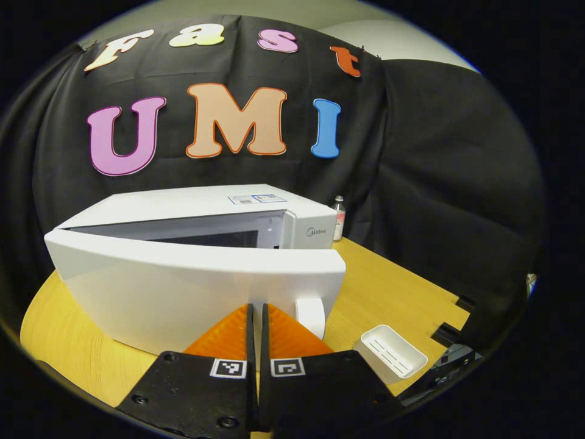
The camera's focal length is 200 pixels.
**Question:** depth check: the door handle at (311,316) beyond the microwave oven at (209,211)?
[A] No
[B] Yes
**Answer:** [A] No

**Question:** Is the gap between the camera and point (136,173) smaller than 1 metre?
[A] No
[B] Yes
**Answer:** [B] Yes

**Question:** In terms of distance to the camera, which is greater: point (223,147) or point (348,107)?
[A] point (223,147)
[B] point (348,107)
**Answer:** [B] point (348,107)

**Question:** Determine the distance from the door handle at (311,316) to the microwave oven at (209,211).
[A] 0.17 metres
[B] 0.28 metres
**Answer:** [A] 0.17 metres

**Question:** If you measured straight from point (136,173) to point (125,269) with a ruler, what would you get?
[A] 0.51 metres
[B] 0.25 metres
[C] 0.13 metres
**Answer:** [A] 0.51 metres

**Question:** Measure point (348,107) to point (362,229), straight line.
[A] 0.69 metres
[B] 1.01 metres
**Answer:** [A] 0.69 metres

